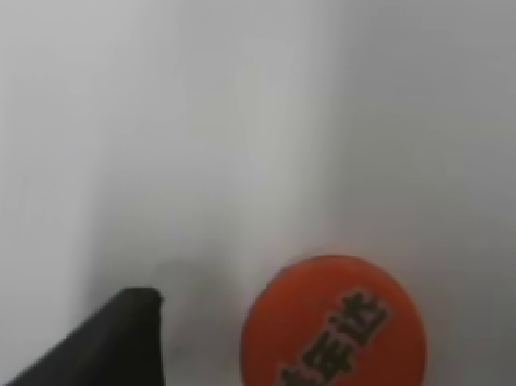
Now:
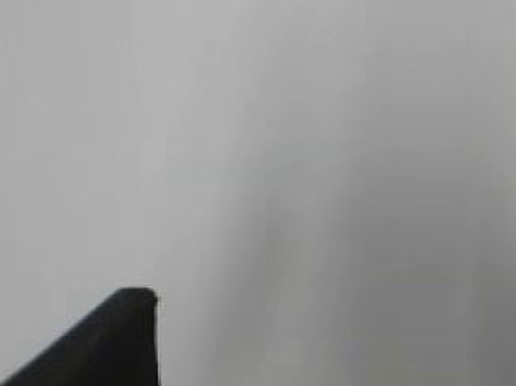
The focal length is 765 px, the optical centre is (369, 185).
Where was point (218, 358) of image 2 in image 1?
[208, 119]
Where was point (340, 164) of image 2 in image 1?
out of view
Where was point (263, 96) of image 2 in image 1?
out of view
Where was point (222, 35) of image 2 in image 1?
out of view
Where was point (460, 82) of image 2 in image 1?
out of view
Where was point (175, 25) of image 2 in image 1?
out of view
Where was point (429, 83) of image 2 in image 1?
out of view
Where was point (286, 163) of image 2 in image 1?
out of view
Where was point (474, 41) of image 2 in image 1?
out of view
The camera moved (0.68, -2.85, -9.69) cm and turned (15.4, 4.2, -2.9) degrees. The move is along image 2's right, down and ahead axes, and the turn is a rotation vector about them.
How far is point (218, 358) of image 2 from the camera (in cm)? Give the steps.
Same point in image 1: (208, 119)
Lens distortion: small
Without the rotation = (208, 119) rotated by (-15.4, -4.2, 2.9) degrees = (144, 317)
Disparity in x = 144 - 218 = -74 px
Pixels from centre = 144 - 369 = -225 px
Depth = (focal length * move right - pixels from centre * move ahead) / disparity = (765 * 0.68 - (-225) * (-9.69)) / (-74) = (520.2 - 2180.25) / (-74) = -1660.05 / (-74) = 22.4 cm
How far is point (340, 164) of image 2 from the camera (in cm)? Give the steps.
Same point in image 1: out of view, so can't triangulate
Depth by eye ≈ 24.3 cm
